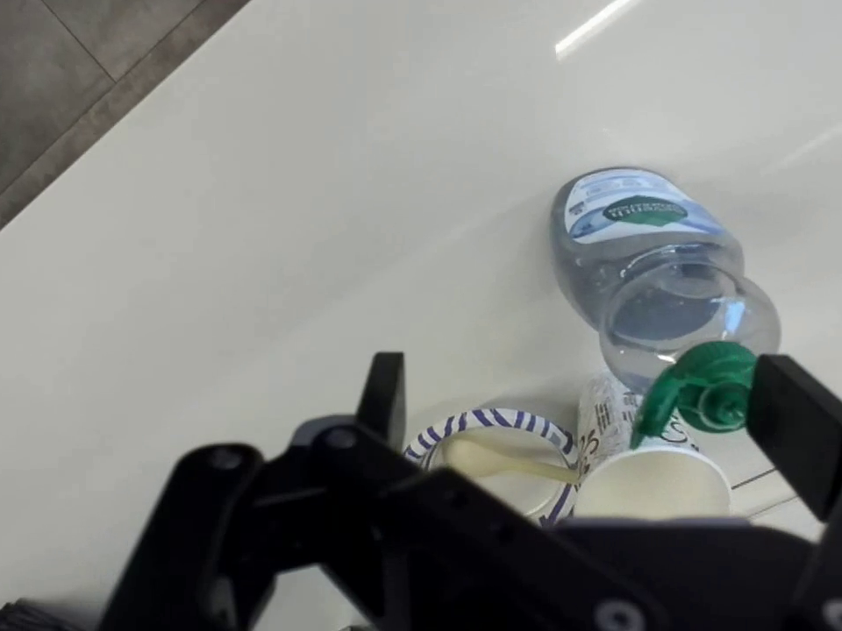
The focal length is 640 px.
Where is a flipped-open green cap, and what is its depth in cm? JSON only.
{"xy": [714, 363], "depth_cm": 19.8}
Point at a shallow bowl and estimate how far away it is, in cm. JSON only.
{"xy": [494, 418], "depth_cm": 43.0}
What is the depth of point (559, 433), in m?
0.43
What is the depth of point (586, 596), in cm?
7.1
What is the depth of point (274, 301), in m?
0.44
